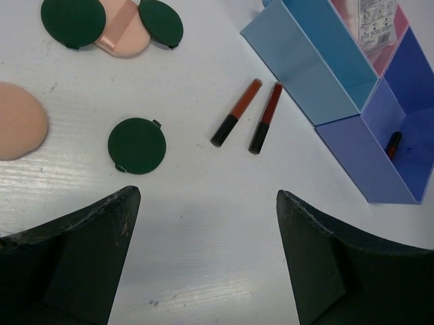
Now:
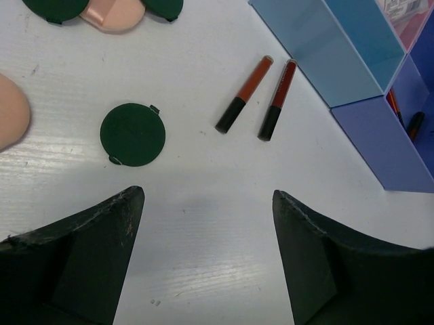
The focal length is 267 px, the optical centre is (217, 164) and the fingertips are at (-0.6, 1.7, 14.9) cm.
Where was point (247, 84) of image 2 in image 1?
[239, 103]
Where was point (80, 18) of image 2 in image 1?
[94, 45]
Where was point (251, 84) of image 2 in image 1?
[243, 104]
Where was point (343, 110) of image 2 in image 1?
[326, 128]
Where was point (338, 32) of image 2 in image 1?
[317, 59]
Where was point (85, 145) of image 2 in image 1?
[94, 154]
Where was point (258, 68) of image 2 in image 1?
[249, 90]
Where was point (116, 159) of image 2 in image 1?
[122, 167]
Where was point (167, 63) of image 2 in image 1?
[169, 84]
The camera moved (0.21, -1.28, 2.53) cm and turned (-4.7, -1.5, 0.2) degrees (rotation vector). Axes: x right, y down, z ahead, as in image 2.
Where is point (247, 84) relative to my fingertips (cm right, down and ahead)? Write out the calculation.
Match in image 1: (239, 103)
Lens distortion: small
Corrected for the turn = (239, 103) rotated by (4.7, 1.5, -0.2) degrees = (246, 79)
Shift in y = 79 − 84 = -5 px, too small to triangulate
Depth ≈ 27.7 cm
Right of the camera = (x − centre x) × depth / focal length = (247 − 217) × 27.7 / 267 = 3.1 cm
Down from the camera = (y − centre y) × depth / focal length = (84 − 164) × 27.7 / 267 = -8.3 cm
Offset = (right, down, depth) − fingertips = (3.1, -8.3, 27.7) − (-0.6, 1.7, 14.9) = (3.7, -10.0, 12.8) cm
Between the fingers? no
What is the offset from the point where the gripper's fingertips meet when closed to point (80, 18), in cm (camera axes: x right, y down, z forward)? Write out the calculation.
Match in image 1: (94, 45)
Lens distortion: small
Corrected for the turn = (94, 45) rotated by (4.7, 1.5, -0.2) degrees = (97, 20)
Shift in x = 97 − 80 = 17 px
Pixels from centre = 97 − 217 = -120 px
Depth = (focal length × move right − pixels from centre × move ahead) / shift = (267 × 0.21 − (-120) × 2.53) / 17 = (56.07 − (-303.6)) / 17 = 359.67 / 17 = 21.2 cm
Right of the camera ≈ -11.0 cm
Down from the camera ≈ -11.8 cm
Offset = (right, down, depth) − fingertips = (-11.0, -11.8, 21.2) − (-0.6, 1.7, 14.9) = (-10.4, -13.5, 6.3) cm
Between the fingers? no
